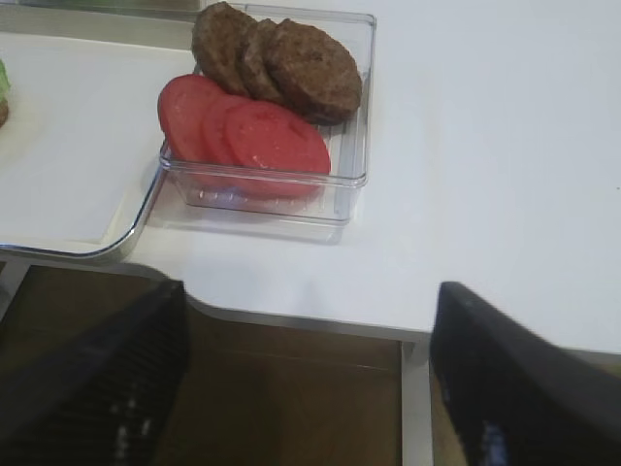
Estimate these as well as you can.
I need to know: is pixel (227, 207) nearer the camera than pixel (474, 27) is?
Yes.
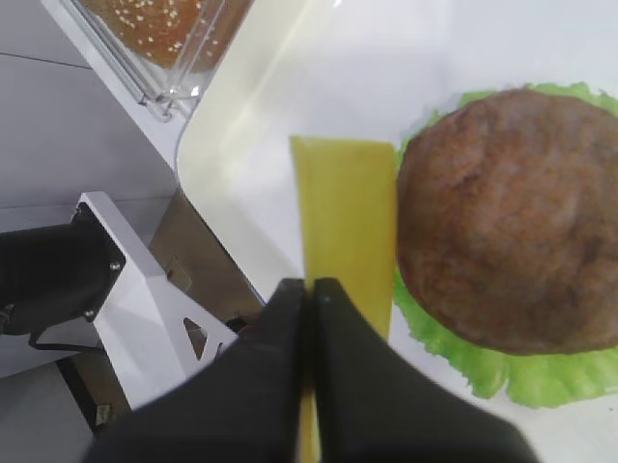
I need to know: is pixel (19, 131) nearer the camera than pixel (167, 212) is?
Yes.
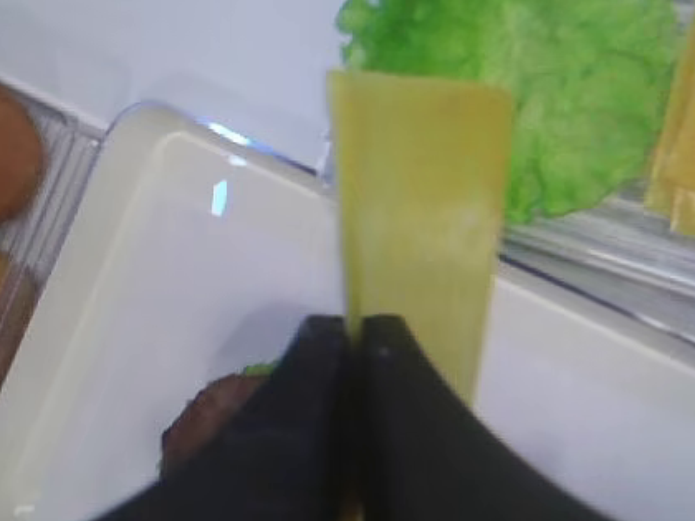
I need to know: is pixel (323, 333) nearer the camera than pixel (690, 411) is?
Yes.
